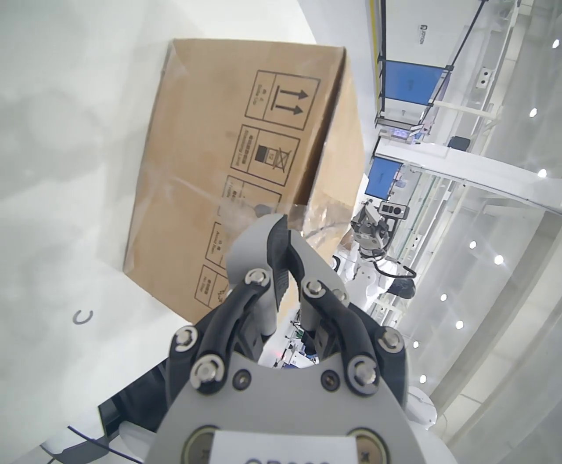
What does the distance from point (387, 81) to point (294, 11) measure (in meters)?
4.558

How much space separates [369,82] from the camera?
3.374 meters

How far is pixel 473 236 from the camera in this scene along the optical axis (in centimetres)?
526.4

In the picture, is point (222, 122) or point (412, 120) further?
point (412, 120)

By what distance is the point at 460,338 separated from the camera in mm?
5176

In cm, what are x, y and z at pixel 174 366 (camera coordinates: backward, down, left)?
(-6.3, 4.2, 3.5)

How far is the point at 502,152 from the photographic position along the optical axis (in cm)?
428.5

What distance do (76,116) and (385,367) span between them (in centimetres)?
23.7

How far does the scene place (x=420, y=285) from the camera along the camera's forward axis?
5845 mm

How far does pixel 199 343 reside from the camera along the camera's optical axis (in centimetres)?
6.9

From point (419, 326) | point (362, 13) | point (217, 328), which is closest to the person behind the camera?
point (217, 328)

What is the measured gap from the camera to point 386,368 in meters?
0.060

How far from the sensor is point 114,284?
21.8cm

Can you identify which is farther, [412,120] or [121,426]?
[412,120]

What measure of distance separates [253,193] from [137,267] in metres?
0.153

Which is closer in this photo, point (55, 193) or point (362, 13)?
point (55, 193)

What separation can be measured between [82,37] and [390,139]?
261.49 inches

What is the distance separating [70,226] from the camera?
0.165m

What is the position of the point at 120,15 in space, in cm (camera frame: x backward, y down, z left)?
(-13.8, -16.1, 12.4)

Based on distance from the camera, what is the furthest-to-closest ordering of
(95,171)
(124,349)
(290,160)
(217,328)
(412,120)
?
(412,120) → (124,349) → (95,171) → (290,160) → (217,328)

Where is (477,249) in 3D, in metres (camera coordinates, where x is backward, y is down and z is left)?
(-5.202, 0.465, -4.924)

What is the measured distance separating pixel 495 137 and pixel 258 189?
6682mm

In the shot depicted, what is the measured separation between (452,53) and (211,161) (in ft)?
13.245
